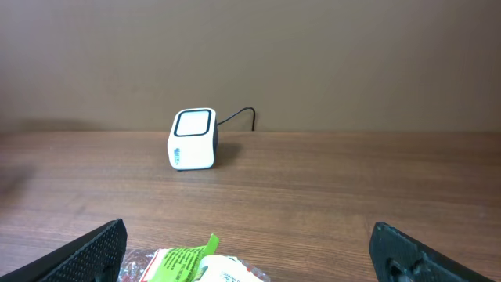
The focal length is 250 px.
which way to nudge the arm for the green packet, left or right

left

Depth of the green packet from the viewer? Roughly is fine.

259 millimeters

In the wrist cam view, is the green packet up or down from where the gripper points, and by how much? Roughly is fine.

155 millimeters down

